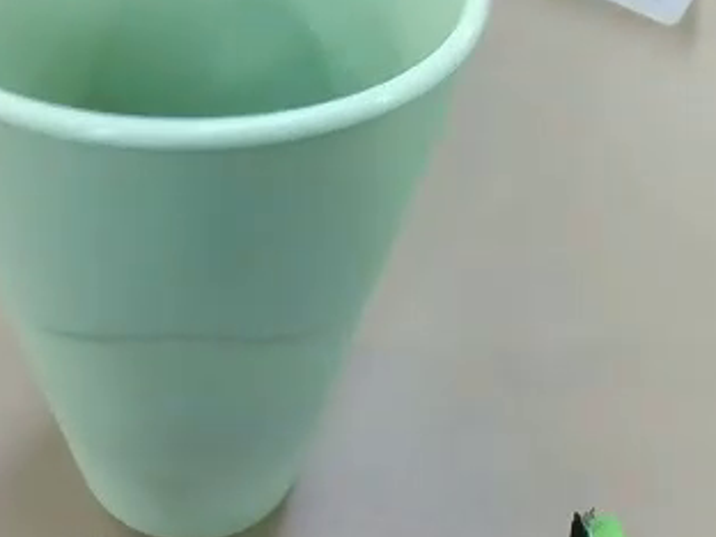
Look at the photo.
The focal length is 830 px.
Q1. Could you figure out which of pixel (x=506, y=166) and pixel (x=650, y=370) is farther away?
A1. Pixel (x=506, y=166).

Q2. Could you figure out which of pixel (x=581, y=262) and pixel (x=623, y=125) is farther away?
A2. Pixel (x=623, y=125).

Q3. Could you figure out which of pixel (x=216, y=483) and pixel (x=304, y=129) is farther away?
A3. Pixel (x=216, y=483).

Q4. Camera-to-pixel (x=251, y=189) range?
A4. Roughly 98 millimetres.

